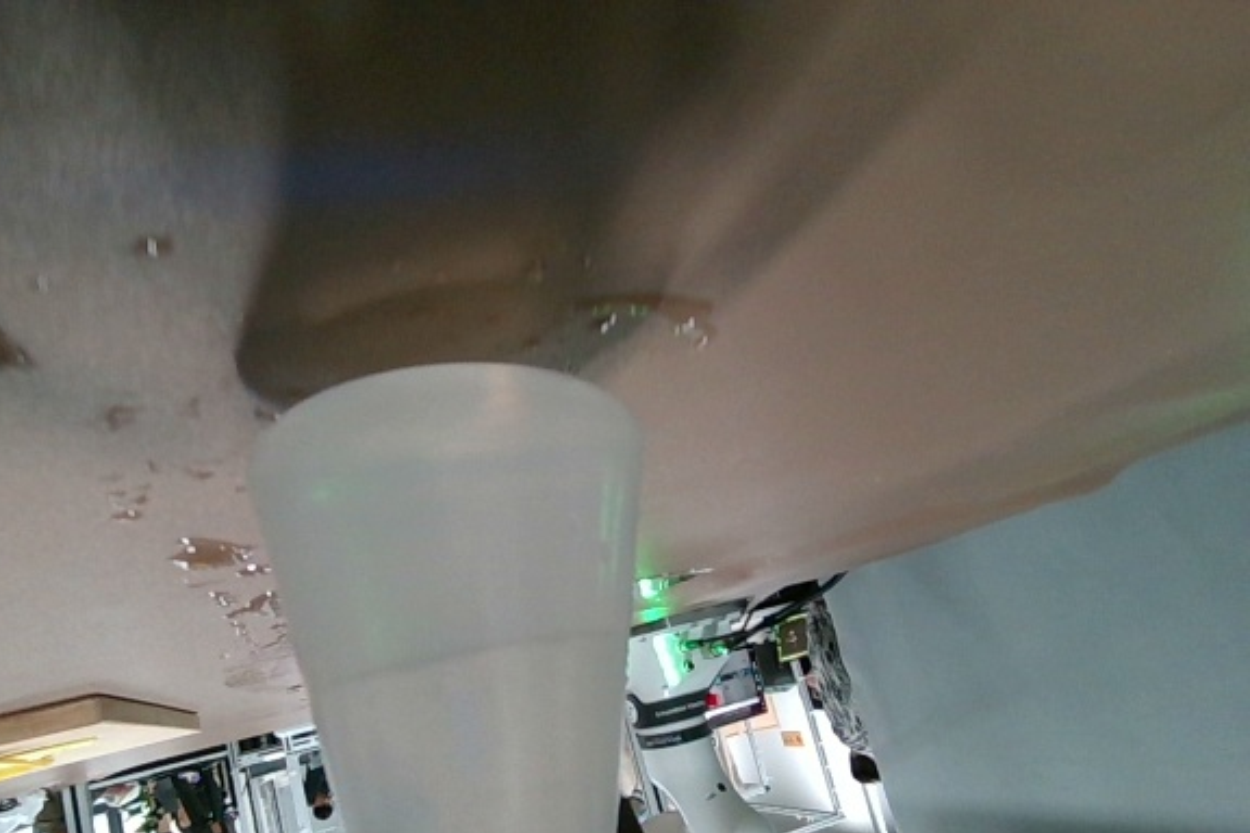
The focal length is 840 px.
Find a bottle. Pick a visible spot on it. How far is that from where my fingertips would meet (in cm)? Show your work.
Where the fingertips would meet: pixel (505, 829), depth ≈ 16.4 cm
Bottle: pixel (458, 610), depth ≈ 11.6 cm
Forward = object depth - fingertip depth = 11.6 - 16.4 = -4.8 cm
Right of the fingertips ≈ -0.3 cm
Down from the fingertips ≈ -4.8 cm
Distance = √(forward² + right² + down²) = √((-4.8)² + (-0.3)² + (-4.8)²) = 6.8 cm
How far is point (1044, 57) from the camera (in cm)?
10.5
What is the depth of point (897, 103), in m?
0.107
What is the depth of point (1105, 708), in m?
1.489
